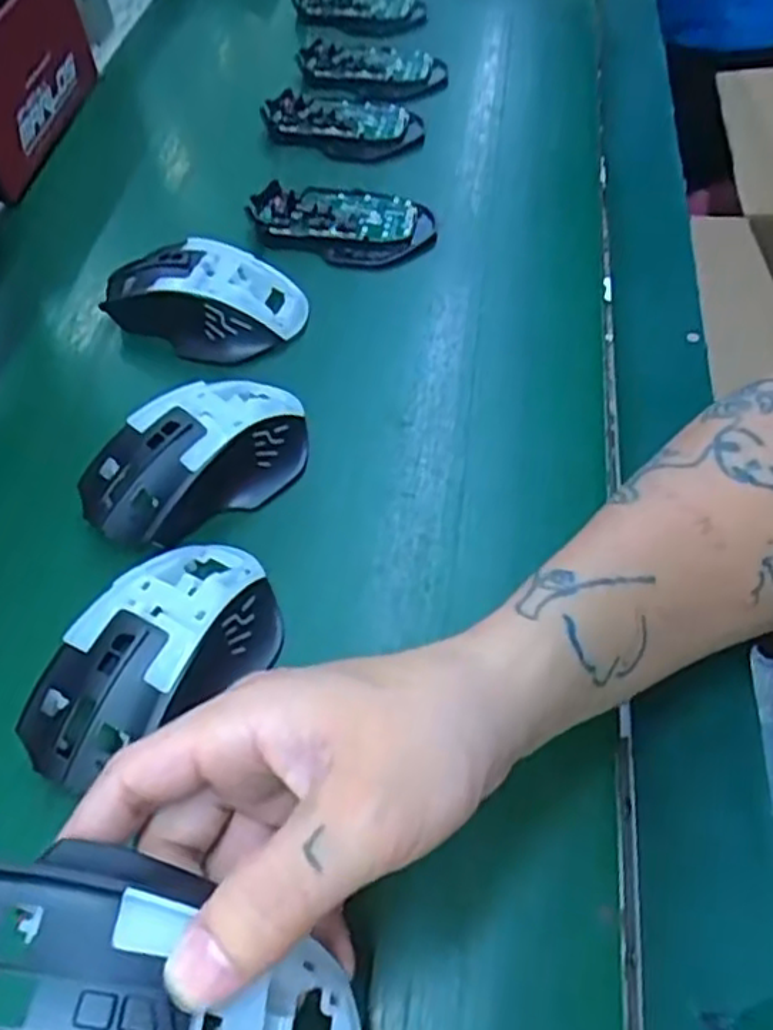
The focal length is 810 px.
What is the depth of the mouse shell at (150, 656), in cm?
32.3
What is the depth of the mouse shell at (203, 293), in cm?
45.5
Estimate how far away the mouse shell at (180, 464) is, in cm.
38.4
